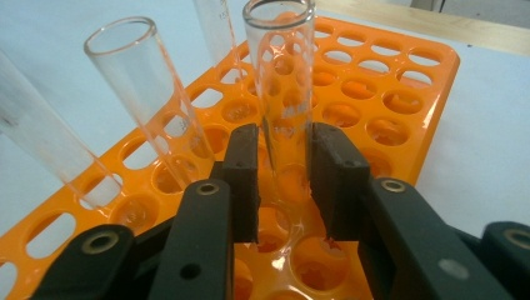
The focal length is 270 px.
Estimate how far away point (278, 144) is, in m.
0.082
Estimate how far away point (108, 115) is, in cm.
21.7
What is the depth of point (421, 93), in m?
0.136
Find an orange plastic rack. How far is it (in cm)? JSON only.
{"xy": [385, 71], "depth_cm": 15.4}
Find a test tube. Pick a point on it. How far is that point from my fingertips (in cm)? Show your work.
Where the fingertips would meet: pixel (286, 165), depth ≈ 11.2 cm
Test tube: pixel (31, 125), depth ≈ 8.2 cm
Ahead = object depth - fingertip depth = 8.2 - 11.2 = -3.0 cm
Right of the fingertips ≈ -8.0 cm
Down from the fingertips ≈ -1.4 cm
Total distance = √(ahead² + right² + down²) = √((-3.0)² + (-8.0)² + (-1.4)²) = 8.7 cm
